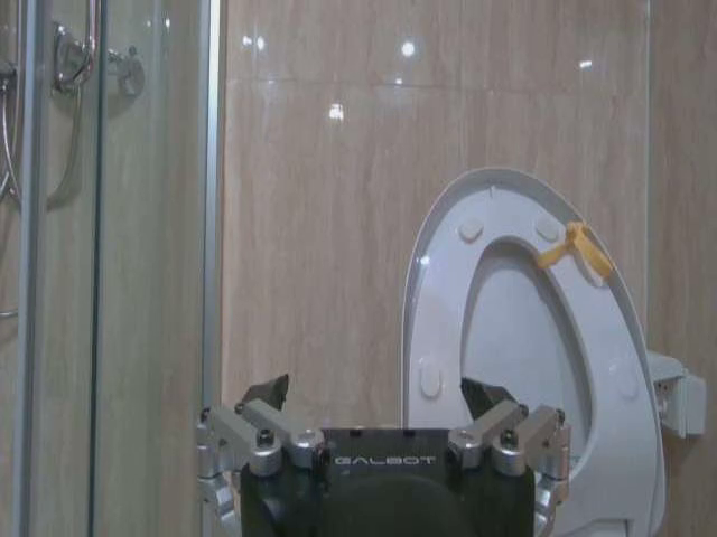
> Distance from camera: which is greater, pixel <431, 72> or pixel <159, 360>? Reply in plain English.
Of pixel <431, 72> and pixel <159, 360>, the one with the larger depth is pixel <431, 72>.
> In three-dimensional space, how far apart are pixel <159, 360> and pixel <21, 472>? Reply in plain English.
A string stretched from pixel <159, 360> to pixel <21, 472> would measure 255 millimetres.
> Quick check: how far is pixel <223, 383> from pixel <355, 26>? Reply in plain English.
The 3D distance between pixel <223, 383> and pixel <355, 26> comes to 734 millimetres.
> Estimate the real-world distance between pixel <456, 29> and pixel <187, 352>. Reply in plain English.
Going straight from pixel <456, 29> to pixel <187, 352> covers 860 millimetres.
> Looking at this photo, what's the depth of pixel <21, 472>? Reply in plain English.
The scene depth at pixel <21, 472> is 428 millimetres.
